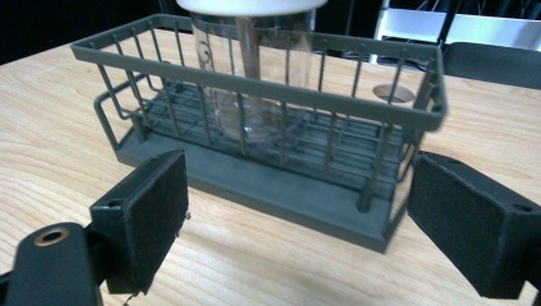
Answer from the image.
Of the two, pixel column 456, row 60 and pixel column 147, row 121, the one nearest the camera is pixel column 147, row 121.
Going straight from pixel column 263, row 287 to pixel column 447, row 176 covers 4.9 in.
Of pixel column 433, row 214 and pixel column 263, row 287, nearest the camera position is pixel column 433, row 214.
